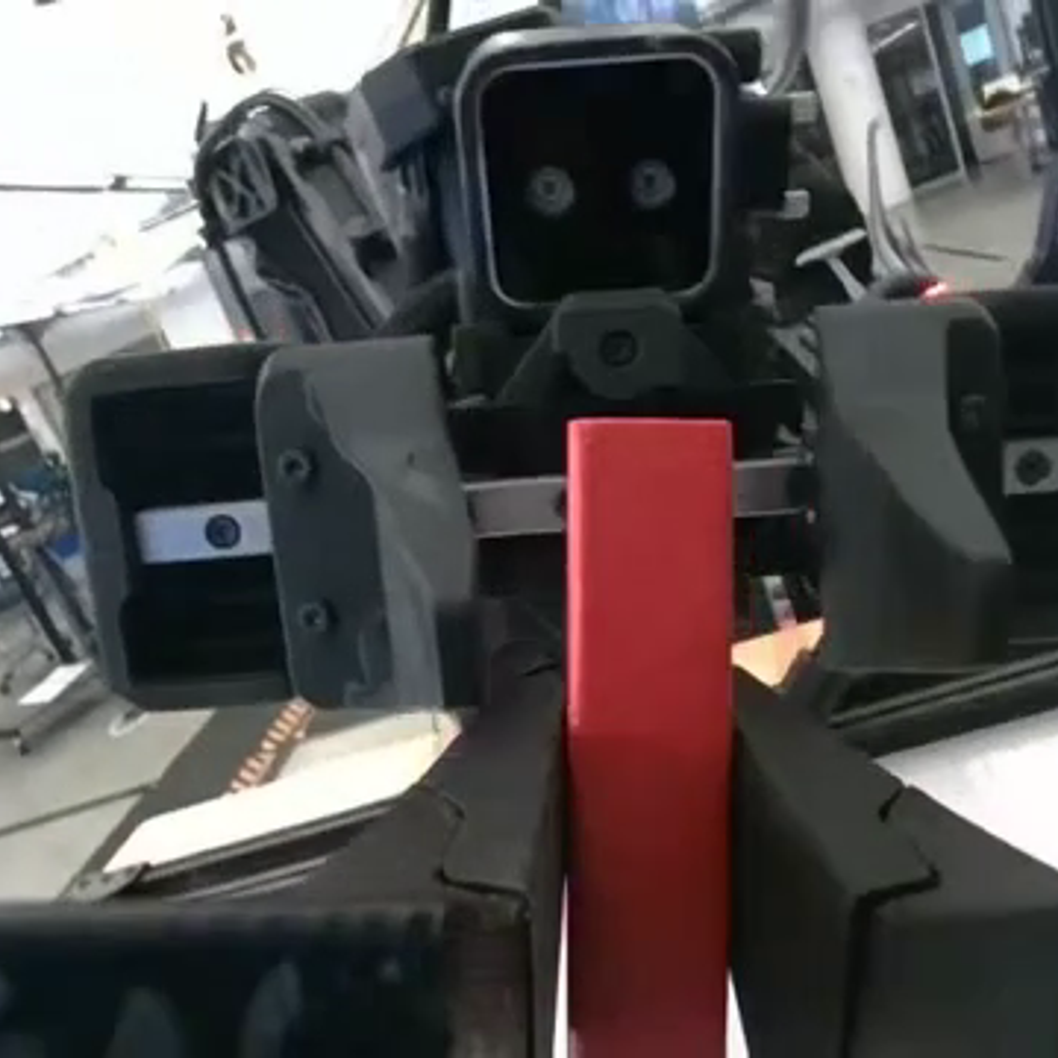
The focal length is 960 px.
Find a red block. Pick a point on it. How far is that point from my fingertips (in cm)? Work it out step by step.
Where the fingertips would meet: pixel (634, 704), depth ≈ 11.0 cm
Red block: pixel (650, 468), depth ≈ 8.5 cm
Forward = object depth - fingertip depth = 8.5 - 11.0 = -2.5 cm
Right of the fingertips ≈ -0.1 cm
Down from the fingertips ≈ -2.5 cm
Total distance = sqrt(forward^2 + right^2 + down^2) = sqrt((-2.5)^2 + (-0.1)^2 + (-2.5)^2) = 3.5 cm
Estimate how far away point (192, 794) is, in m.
2.94
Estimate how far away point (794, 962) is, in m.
0.07
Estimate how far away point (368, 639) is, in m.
0.15
